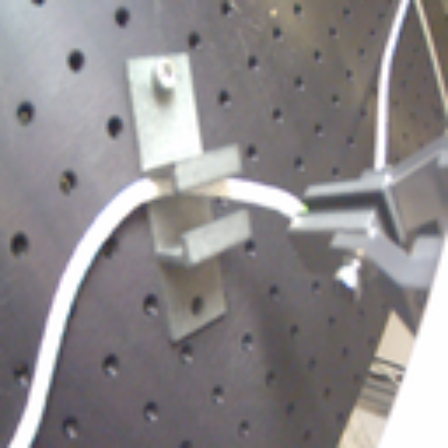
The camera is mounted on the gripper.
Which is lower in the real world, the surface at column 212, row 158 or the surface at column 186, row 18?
the surface at column 186, row 18
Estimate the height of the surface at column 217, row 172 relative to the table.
2.9 centimeters
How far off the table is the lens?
13.3 centimeters
